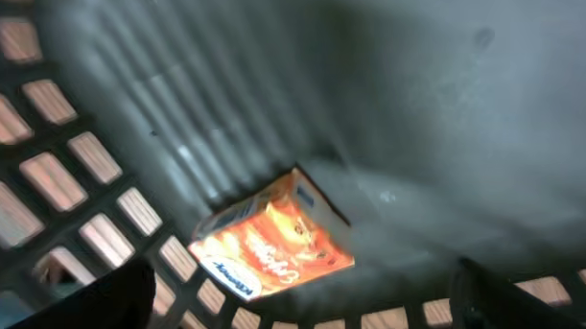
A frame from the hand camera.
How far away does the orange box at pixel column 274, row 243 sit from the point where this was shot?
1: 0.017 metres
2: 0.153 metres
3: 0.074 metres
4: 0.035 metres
2
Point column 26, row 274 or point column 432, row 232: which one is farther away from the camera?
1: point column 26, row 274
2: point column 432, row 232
2
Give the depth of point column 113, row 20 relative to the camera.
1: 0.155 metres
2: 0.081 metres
1
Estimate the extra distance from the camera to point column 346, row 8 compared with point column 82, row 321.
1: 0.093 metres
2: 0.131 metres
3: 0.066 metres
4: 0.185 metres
3
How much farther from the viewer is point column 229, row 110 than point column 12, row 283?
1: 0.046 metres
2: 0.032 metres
1
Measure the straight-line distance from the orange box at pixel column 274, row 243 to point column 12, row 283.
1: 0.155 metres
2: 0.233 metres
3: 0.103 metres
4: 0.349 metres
3
